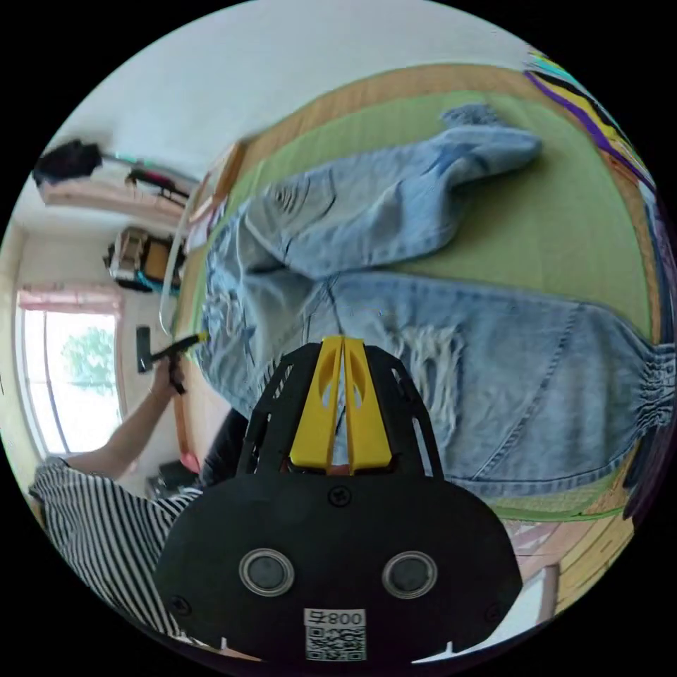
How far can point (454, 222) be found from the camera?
219 mm

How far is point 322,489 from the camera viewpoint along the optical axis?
4.6cm

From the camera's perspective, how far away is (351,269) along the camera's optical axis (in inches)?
11.87

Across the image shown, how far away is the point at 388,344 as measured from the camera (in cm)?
27.5

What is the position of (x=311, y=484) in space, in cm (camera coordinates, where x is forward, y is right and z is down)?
(4.7, -0.8, 3.9)

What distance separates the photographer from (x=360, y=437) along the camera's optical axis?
6.7cm

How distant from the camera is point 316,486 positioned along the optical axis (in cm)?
4.6

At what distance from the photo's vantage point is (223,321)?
18.53 inches

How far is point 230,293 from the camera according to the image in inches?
17.31

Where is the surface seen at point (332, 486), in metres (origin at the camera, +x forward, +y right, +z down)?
(0.046, -0.003, 0.039)

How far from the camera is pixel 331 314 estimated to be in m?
0.326

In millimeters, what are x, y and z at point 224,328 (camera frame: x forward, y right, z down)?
(475, -311, -43)
